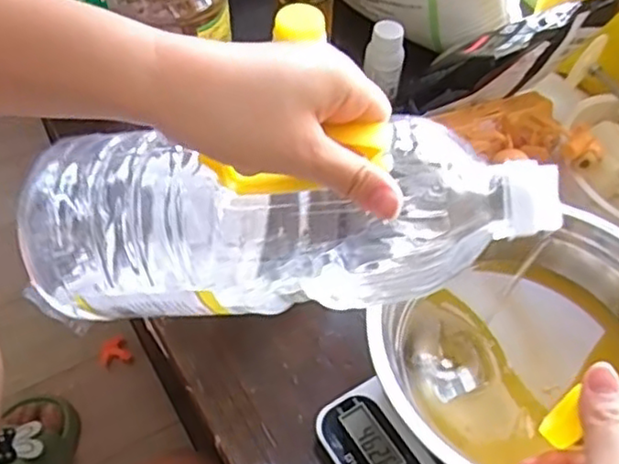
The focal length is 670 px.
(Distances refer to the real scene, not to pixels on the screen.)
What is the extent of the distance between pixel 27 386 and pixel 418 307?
0.690m

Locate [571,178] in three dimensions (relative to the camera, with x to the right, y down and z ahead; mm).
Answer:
(245, -51, 615)

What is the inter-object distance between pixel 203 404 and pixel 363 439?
129 mm

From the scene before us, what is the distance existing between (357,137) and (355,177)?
0.030 m

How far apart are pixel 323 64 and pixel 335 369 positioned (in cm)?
31.1

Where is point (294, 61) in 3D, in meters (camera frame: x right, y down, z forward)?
(-0.007, -0.075, 0.296)

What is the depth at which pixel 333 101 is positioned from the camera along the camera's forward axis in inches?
11.98

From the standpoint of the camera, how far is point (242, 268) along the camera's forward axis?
16.17 inches

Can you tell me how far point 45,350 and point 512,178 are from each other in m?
0.872

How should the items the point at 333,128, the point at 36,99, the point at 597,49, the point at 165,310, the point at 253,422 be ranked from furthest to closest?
the point at 597,49 → the point at 253,422 → the point at 165,310 → the point at 333,128 → the point at 36,99

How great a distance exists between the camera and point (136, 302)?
37.6cm

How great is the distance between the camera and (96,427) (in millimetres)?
915

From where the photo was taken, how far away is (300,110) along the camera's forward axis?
290 mm

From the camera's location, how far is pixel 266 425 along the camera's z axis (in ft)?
1.701

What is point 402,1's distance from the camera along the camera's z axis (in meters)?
0.713

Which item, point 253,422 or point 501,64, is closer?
point 253,422

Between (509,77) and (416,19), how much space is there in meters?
0.154

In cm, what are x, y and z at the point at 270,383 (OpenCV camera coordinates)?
(-3.1, 12.2, 54.0)

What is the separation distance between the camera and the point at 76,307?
40.6 cm

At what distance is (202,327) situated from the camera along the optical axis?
564mm

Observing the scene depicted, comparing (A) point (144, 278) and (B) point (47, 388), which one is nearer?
(A) point (144, 278)

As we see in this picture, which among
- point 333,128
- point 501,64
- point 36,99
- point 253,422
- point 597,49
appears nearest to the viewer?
point 36,99

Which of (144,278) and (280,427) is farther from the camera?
(280,427)
